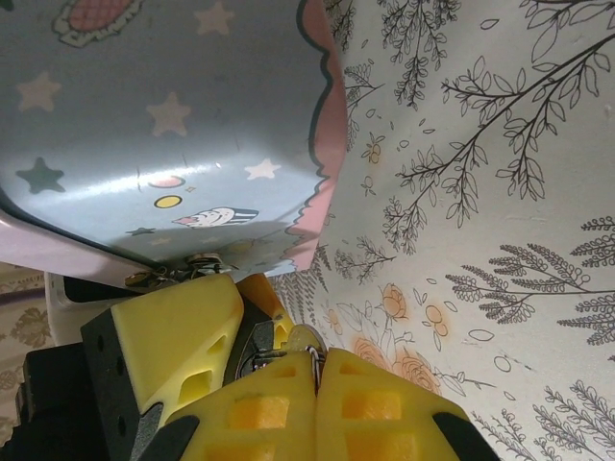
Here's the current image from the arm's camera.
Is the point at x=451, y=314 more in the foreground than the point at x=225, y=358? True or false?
false

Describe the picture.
A yellow gripper is next to a pale blue and pink box with a metal clasp, above a pale surface printed with leafy branches and flowers.

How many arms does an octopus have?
Eight arms

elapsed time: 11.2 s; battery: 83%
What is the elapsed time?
11.2 s

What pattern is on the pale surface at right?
Leafy branches and flowers

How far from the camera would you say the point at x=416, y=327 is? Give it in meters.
approx. 0.166 meters

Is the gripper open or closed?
The gripper looks closed, with its yellow fingertips together.

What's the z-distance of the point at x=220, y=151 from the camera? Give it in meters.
approx. 0.055 meters

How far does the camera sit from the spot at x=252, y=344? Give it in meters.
approx. 0.112 meters

